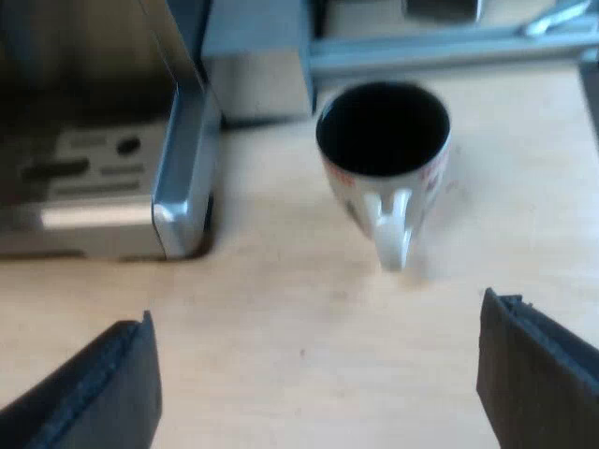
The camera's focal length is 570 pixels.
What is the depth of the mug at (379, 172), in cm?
37.2
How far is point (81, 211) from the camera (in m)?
0.413
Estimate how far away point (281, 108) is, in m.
0.490
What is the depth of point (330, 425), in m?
0.358
